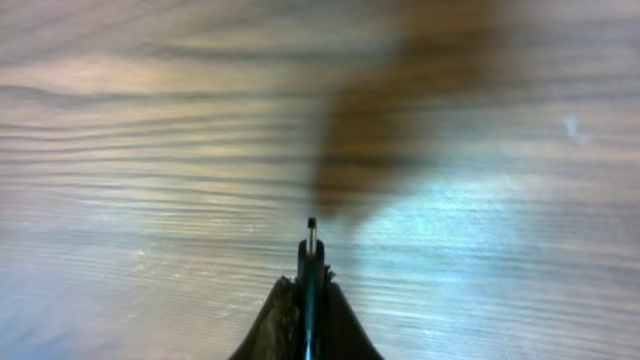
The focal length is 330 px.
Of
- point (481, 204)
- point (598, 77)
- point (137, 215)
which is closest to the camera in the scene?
point (598, 77)

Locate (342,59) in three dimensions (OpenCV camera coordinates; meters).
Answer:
(0.007, -0.031, 0.085)

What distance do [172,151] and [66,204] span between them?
0.078 meters

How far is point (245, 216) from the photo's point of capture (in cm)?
12.4

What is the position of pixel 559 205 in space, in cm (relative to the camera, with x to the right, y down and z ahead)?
(6.8, 0.7, 9.0)

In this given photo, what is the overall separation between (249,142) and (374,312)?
85mm

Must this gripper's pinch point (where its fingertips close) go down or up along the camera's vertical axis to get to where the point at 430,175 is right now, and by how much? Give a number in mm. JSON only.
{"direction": "up", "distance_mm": 36}

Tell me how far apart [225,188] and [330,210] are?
4.0 centimetres

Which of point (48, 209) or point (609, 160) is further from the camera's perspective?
point (48, 209)

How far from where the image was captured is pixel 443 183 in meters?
0.096

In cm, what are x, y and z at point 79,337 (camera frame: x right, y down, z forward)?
(-17.4, 11.6, 23.5)

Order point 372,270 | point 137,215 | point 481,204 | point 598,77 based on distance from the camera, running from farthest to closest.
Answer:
1. point 137,215
2. point 372,270
3. point 481,204
4. point 598,77

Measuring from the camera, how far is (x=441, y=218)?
10.2 centimetres

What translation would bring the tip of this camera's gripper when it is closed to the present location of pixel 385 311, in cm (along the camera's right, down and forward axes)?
(2.8, 1.9, 3.6)

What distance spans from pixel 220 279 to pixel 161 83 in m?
0.090

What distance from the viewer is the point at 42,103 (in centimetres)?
12.2

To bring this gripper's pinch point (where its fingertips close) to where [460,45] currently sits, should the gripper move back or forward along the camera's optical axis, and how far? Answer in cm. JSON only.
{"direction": "back", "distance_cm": 1.9}

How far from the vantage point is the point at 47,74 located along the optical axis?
114 millimetres

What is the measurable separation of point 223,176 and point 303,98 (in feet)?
0.144

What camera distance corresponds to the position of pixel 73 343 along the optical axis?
24.4cm

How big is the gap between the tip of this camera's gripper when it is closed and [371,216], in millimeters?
32

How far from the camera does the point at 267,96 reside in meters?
0.096

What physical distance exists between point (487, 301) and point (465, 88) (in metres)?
0.078

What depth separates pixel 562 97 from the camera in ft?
0.250

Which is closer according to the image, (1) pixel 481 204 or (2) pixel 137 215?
(1) pixel 481 204

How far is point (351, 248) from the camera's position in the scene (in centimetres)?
11.8

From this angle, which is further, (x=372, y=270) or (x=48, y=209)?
(x=48, y=209)
